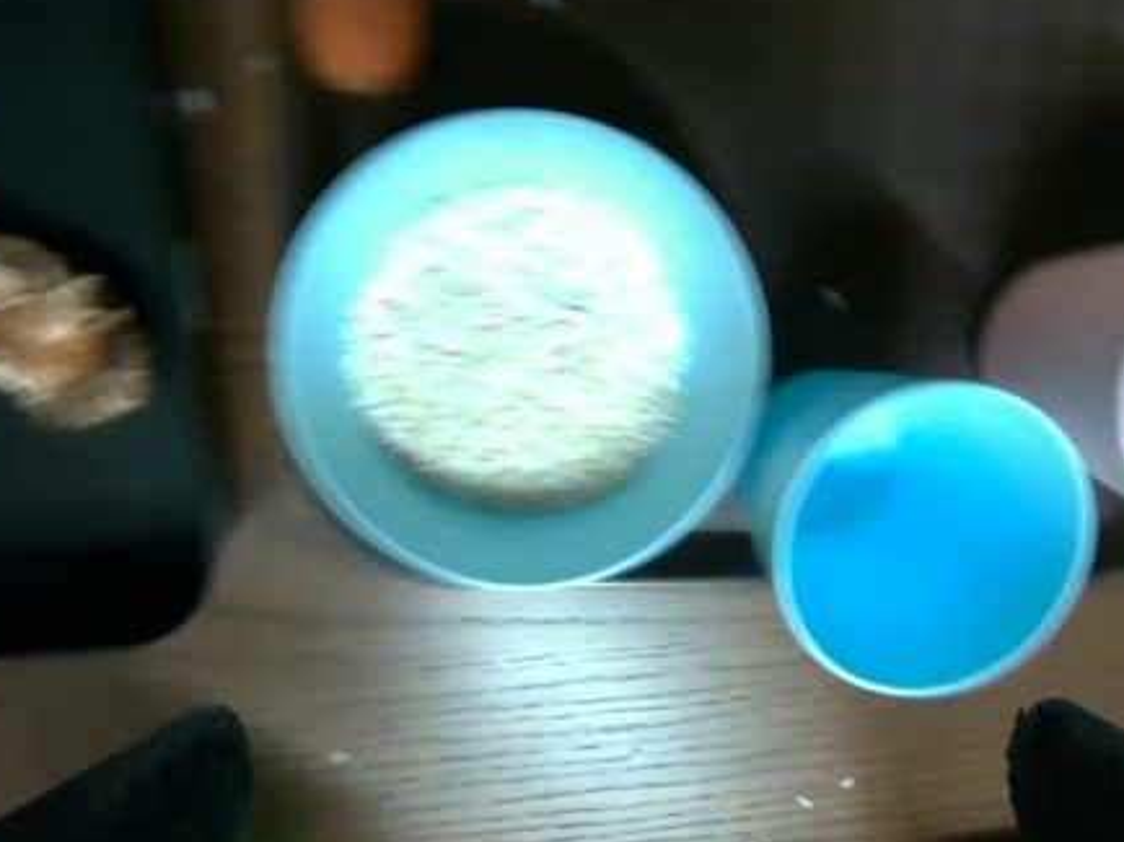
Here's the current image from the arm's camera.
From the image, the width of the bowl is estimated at 12.1 centimetres.
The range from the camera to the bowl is 24.3 centimetres.
